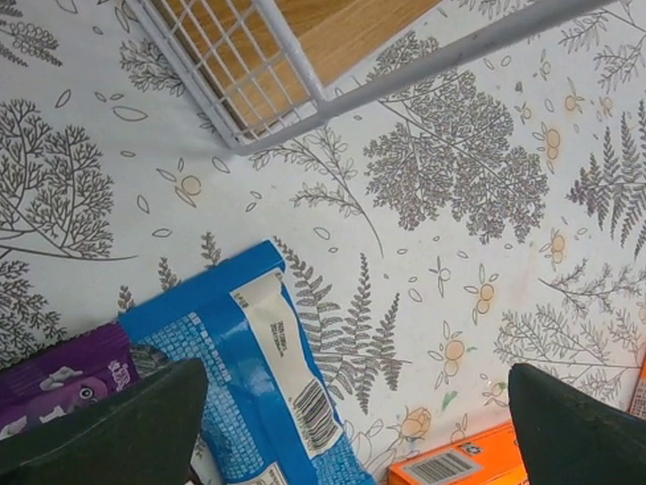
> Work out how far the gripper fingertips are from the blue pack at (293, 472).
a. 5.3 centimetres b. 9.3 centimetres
b.
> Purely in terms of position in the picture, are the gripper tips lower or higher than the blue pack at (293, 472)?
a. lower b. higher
b.
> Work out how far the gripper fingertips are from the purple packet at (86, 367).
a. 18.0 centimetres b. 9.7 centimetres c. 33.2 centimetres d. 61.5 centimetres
b.
